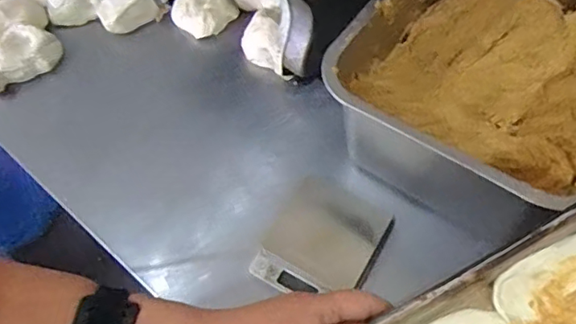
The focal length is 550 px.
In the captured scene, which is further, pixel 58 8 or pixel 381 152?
pixel 58 8

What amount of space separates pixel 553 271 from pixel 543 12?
1.196ft

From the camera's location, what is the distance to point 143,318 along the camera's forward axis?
346mm

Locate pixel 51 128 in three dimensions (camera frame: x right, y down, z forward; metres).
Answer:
(-0.318, -0.046, 0.737)

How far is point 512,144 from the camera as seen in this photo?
1.837 feet

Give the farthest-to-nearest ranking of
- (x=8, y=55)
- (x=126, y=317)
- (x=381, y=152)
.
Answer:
(x=8, y=55)
(x=381, y=152)
(x=126, y=317)

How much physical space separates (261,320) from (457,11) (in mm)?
453

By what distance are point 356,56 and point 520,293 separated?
10.40 inches

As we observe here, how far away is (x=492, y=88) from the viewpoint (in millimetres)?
608

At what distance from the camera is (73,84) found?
73.0 cm

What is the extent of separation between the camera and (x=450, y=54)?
0.625m

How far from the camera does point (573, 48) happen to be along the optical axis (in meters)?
0.607

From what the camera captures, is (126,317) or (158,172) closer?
(126,317)

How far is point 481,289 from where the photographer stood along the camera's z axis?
1.263 feet

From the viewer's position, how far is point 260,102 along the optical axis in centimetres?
69.9

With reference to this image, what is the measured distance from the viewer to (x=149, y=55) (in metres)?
0.741

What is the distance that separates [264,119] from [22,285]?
395mm

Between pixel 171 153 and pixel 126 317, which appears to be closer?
pixel 126 317

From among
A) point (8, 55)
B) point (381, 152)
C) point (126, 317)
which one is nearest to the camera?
point (126, 317)

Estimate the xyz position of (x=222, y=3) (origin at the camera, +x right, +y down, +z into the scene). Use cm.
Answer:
(-8.7, -21.2, 72.3)

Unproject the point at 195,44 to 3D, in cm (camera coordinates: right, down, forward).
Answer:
(-12.3, -15.8, 72.9)

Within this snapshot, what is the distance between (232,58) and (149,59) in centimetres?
11.8

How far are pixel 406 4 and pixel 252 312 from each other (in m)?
0.382
